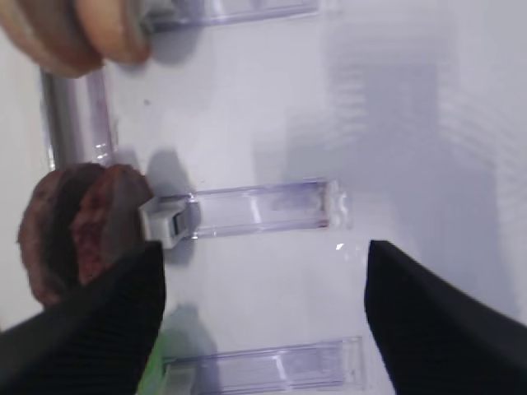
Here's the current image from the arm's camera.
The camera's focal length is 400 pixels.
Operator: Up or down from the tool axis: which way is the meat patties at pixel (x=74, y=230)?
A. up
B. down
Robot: B
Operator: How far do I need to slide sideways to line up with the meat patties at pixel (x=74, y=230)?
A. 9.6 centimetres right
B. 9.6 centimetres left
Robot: B
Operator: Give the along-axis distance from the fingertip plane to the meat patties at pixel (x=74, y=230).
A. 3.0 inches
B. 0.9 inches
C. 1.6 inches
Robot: A
